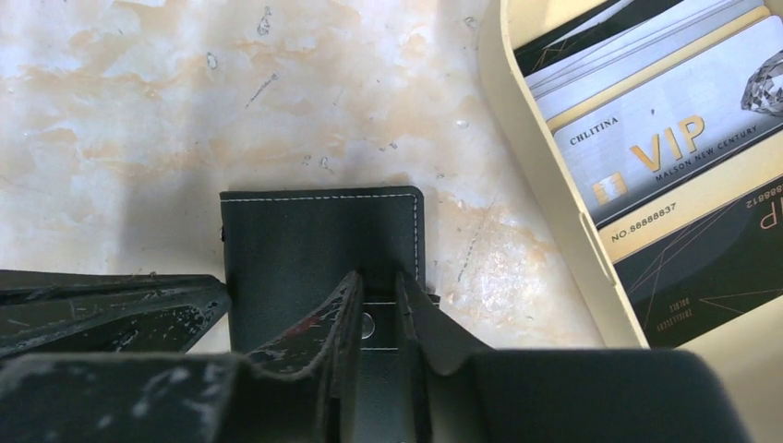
Would you say the stitched black card holder at (x=303, y=235) is less than 5.2 cm from the gripper's fingertips? (yes/no)

yes

